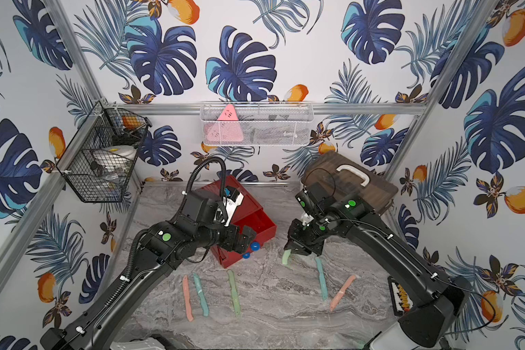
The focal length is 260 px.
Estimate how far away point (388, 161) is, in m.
1.17
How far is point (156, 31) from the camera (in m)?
0.77
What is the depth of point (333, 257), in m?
0.99
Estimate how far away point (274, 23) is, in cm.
76.2
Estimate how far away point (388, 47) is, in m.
0.81
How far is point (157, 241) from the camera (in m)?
0.46
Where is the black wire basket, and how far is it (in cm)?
(99, 163), 83.0 cm
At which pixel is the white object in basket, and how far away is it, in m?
(118, 159), 0.820 m
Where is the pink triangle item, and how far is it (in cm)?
(228, 128), 91.7 cm
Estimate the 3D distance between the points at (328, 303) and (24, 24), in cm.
117.2
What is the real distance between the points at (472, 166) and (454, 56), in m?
0.36
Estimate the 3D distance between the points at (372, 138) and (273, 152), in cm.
41.5
